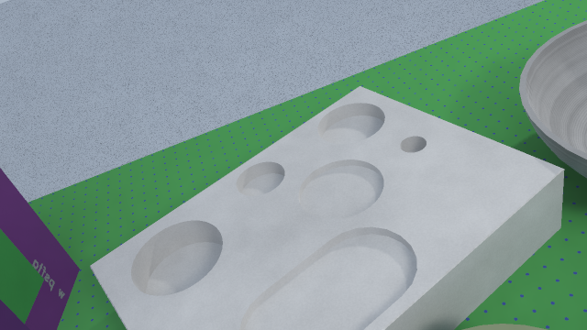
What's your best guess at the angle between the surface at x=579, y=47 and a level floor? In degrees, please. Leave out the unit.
64
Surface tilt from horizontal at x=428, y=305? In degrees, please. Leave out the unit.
90
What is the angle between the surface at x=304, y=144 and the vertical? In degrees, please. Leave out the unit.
90
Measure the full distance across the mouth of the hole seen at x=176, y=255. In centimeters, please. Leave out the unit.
4.6
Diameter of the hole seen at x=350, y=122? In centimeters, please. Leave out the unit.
3.9
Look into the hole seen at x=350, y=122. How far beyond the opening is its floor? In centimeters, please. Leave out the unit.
0.9
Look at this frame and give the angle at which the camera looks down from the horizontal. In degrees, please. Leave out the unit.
37
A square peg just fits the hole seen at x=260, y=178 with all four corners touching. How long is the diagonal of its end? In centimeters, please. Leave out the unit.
2.7
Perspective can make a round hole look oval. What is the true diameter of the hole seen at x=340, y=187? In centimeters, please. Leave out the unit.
4.3
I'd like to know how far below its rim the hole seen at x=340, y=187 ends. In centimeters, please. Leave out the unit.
0.4
